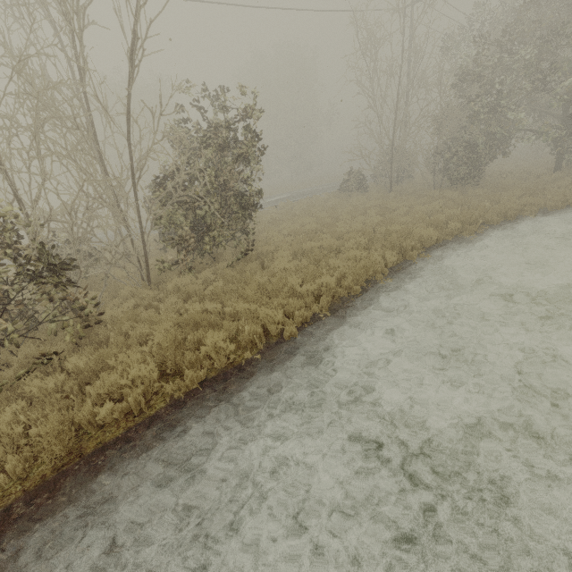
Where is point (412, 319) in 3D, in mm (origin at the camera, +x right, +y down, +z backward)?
(2774, 735, -6273)

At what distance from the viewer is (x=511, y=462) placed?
3510 millimetres

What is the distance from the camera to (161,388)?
5.01 meters

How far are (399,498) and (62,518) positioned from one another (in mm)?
3931

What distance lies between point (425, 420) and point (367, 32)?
2251 cm

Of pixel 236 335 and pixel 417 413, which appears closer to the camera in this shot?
pixel 417 413

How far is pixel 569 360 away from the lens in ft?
16.0

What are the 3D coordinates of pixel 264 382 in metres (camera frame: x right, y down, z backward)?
(-0.38, 1.68, -5.00)

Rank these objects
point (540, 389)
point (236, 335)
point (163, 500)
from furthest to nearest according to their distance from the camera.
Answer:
point (236, 335) → point (540, 389) → point (163, 500)

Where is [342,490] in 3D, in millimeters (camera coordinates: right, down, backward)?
(673, 2421, -3391)

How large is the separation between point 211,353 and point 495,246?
963 cm

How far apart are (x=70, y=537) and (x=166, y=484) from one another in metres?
1.03

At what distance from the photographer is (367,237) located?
10328 millimetres

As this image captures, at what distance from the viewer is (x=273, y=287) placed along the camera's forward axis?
7.32 m

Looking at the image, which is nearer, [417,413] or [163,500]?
[163,500]

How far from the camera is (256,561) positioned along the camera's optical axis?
9.42ft

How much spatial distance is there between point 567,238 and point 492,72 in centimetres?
1150

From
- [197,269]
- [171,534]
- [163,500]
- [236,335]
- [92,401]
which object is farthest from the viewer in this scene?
[197,269]

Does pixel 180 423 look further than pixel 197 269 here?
No

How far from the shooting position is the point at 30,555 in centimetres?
305

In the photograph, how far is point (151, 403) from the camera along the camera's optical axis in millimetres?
4738

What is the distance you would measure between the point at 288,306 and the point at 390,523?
423 centimetres

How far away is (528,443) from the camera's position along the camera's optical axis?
370 centimetres
